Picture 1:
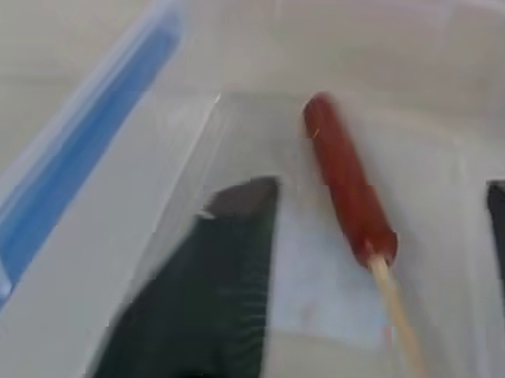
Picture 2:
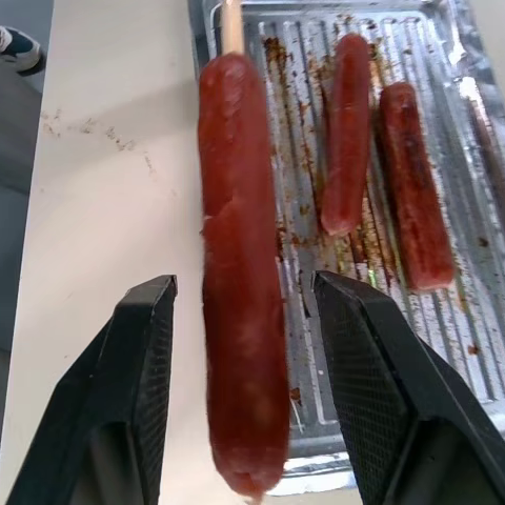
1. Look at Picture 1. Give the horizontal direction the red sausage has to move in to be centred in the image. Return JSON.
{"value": "left"}
